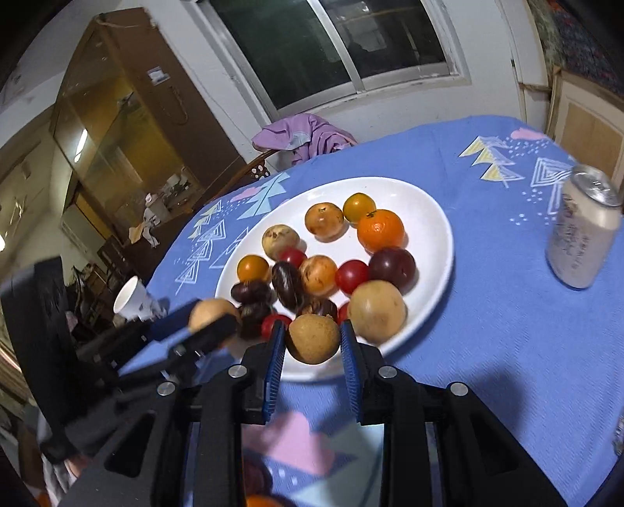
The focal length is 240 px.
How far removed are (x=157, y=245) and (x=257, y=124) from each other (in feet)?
3.144

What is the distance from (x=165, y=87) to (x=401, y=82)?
4.064ft

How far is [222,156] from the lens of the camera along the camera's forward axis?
48.04 inches

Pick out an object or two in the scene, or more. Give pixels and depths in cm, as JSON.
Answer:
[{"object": "smaller tan fruit", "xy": [312, 338], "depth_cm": 11.1}]

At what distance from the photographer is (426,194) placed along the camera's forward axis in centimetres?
22.1

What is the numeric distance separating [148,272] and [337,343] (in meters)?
1.928

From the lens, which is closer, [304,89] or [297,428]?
[297,428]

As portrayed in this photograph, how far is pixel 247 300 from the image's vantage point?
233 mm

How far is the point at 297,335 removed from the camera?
114mm

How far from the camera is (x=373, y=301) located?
0.499 feet

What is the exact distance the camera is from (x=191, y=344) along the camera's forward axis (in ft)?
0.417

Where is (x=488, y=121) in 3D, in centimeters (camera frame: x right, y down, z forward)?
(33.6, -27.8, 30.6)

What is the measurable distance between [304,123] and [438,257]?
94.4cm

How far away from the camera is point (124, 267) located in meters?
1.527

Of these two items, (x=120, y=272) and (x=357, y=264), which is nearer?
(x=357, y=264)

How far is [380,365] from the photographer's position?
0.084 meters

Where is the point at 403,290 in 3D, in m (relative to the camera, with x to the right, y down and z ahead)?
(0.072, 0.020, 0.183)

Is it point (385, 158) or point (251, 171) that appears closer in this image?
point (385, 158)
